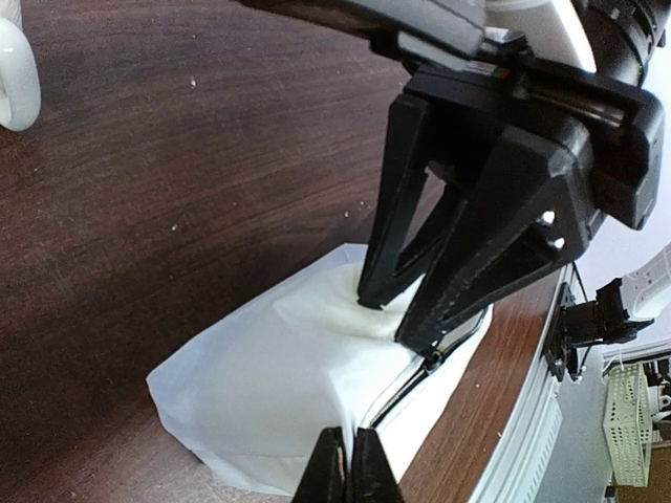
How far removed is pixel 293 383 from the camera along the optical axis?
0.109 m

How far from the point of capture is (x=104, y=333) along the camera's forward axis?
0.469 ft

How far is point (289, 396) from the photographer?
0.109m

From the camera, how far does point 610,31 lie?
0.078m

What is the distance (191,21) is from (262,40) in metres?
0.068

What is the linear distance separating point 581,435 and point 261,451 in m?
0.600

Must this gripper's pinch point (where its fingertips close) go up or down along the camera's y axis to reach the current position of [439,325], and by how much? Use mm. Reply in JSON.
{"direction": "up", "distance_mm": 32}

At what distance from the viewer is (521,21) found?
70mm

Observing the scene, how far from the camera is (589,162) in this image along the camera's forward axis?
0.077 metres

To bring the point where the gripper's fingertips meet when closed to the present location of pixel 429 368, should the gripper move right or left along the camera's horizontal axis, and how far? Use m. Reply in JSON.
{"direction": "right", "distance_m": 0.032}

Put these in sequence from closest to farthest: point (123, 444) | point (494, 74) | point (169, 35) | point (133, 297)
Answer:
1. point (494, 74)
2. point (123, 444)
3. point (133, 297)
4. point (169, 35)

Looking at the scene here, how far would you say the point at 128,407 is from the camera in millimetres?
140

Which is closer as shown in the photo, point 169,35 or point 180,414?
point 180,414

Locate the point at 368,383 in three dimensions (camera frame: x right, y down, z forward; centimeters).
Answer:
(0.8, 3.9, 10.8)

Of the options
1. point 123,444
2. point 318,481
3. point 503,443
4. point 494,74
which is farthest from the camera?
point 503,443

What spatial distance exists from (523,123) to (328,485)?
0.328 ft

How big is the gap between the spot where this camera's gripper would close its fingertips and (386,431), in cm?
2.1

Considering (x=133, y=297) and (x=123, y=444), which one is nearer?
(x=123, y=444)

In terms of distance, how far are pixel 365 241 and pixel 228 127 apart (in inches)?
5.22

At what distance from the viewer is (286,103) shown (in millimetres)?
264

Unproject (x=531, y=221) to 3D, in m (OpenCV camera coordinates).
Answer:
(0.049, -0.011, 0.084)

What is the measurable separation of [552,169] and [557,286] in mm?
563

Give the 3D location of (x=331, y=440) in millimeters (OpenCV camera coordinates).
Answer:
(-3, 46, 83)

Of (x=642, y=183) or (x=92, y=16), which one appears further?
(x=92, y=16)

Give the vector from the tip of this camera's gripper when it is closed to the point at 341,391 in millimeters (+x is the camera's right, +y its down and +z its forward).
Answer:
(-2, -15, 7)

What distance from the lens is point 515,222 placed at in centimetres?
8.4

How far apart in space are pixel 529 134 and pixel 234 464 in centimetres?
16.6
